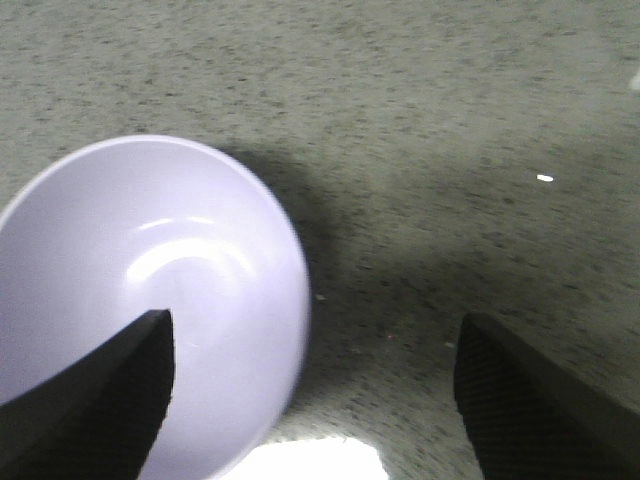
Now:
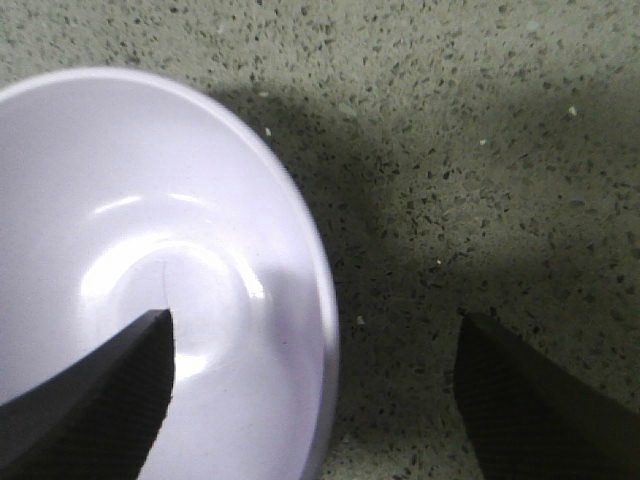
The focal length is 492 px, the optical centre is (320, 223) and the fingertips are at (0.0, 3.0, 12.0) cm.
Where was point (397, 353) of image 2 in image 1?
[347, 316]
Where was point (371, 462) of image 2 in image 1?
[334, 391]
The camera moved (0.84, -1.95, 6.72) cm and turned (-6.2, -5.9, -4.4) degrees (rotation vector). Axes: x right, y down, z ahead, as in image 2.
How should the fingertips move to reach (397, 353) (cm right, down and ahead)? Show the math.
Same point in image 1: (347, 316)
Lens distortion: small
With the camera's turn undone = (347, 316) rotated by (6.2, 5.9, 4.4) degrees = (392, 266)
Parallax in y = 266 − 353 = -87 px
Pixels from centre = 266 − 223 = 43 px
Depth = (focal length × move down − pixels from centre × move ahead) / parallax = (492 × (-1.95) − 43 × 6.72) / (-87) = (-959.4 − 288.96) / (-87) = -1248.36 / (-87) = 14.3 cm
Right of the camera = (x − centre x) × depth / focal length = (397 − 320) × 14.3 / 492 = 2.2 cm
Down from the camera = (y − centre y) × depth / focal length = (353 − 223) × 14.3 / 492 = 3.8 cm
Offset = (right, down, depth) − fingertips = (2.2, 3.8, 14.3) − (0.0, 3.0, 12.0) = (2.2, 0.8, 2.3) cm
Would the fingertips close on that exact spot? no
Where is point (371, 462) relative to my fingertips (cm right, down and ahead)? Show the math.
Same point in image 1: (334, 391)
Lens distortion: small
With the camera's turn undone = (334, 391) rotated by (6.2, 5.9, 4.4) degrees = (373, 337)
Parallax in y = 337 − 462 = -125 px
Pixels from centre = 337 − 223 = 114 px
Depth = (focal length × move down − pixels from centre × move ahead) / parallax = (492 × (-1.95) − 114 × 6.72) / (-125) = (-959.4 − 766.08) / (-125) = -1725.48 / (-125) = 13.8 cm
Right of the camera = (x − centre x) × depth / focal length = (371 − 320) × 13.8 / 492 = 1.4 cm
Down from the camera = (y − centre y) × depth / focal length = (462 − 223) × 13.8 / 492 = 6.7 cm
Offset = (right, down, depth) − fingertips = (1.4, 6.7, 13.8) − (0.0, 3.0, 12.0) = (1.4, 3.7, 1.8) cm
Would the fingertips close on that exact spot? no
